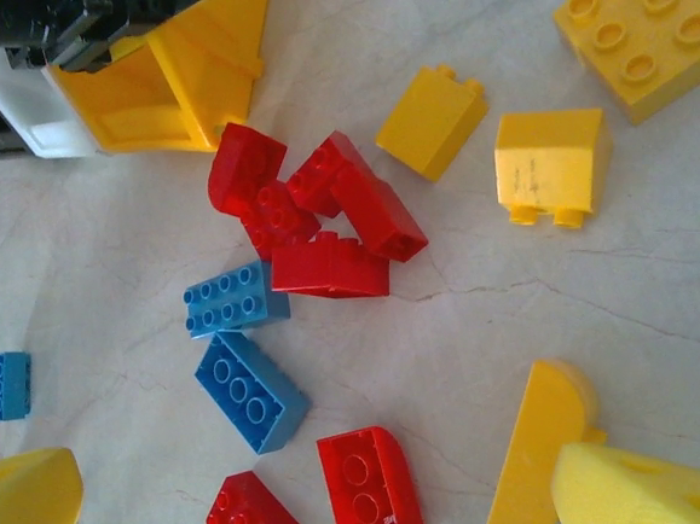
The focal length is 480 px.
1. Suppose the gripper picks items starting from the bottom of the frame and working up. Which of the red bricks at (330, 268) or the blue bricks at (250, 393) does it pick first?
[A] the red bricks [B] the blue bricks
B
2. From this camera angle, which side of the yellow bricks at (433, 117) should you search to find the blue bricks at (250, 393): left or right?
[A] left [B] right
A
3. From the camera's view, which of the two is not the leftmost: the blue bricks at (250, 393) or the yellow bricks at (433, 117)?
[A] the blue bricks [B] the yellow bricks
B
